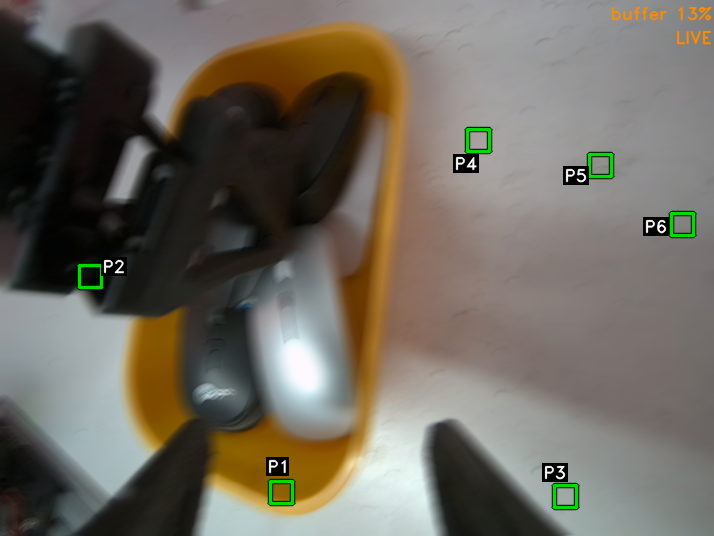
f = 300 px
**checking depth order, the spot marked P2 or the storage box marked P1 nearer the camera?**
the spot marked P2

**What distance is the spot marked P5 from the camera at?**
roughly 7.4 in

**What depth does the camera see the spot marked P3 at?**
roughly 6.6 in

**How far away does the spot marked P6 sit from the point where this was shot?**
roughly 6.9 in

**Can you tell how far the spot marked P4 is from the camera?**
roughly 8.2 in

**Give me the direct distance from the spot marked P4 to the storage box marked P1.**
roughly 9.0 in

